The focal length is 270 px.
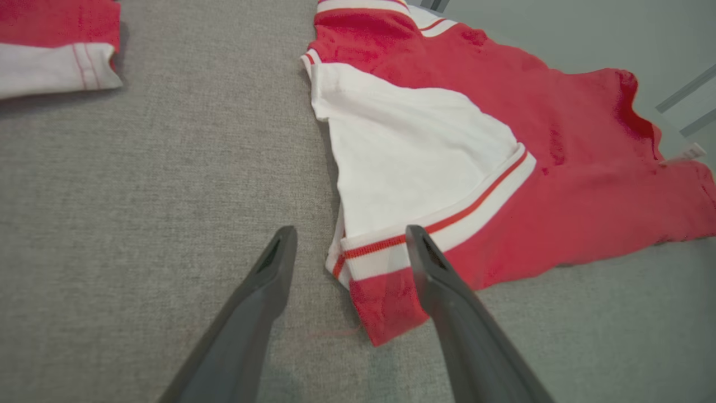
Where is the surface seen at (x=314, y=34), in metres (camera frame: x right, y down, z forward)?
(-0.034, -0.141, 0.211)

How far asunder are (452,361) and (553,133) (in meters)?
0.25

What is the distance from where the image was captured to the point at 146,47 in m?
0.15

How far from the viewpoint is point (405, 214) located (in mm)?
130

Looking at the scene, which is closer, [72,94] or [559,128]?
[72,94]

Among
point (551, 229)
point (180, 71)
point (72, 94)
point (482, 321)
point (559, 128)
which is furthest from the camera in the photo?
point (559, 128)

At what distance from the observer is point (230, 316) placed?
0.07 m

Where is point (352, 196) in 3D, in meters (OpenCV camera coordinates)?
(-0.002, -0.008, 0.129)

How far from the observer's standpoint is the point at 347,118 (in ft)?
0.53

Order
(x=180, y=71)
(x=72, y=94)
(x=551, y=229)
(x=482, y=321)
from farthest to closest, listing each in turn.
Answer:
(x=551, y=229) → (x=180, y=71) → (x=72, y=94) → (x=482, y=321)

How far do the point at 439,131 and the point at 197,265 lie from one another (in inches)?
5.66

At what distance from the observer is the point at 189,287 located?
11.1 centimetres

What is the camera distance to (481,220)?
0.469 ft

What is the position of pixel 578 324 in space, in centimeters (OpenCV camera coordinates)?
(14.5, 7.3, 17.5)

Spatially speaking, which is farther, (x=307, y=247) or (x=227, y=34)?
(x=227, y=34)

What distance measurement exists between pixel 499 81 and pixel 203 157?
249 millimetres

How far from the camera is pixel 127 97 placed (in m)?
0.14

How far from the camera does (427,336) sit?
0.450 ft

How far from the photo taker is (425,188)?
0.469ft

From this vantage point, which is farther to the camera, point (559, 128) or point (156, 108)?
point (559, 128)

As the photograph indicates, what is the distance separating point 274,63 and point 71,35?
104mm

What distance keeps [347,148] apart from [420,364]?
4.55 inches

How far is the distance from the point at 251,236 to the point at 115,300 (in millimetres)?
55
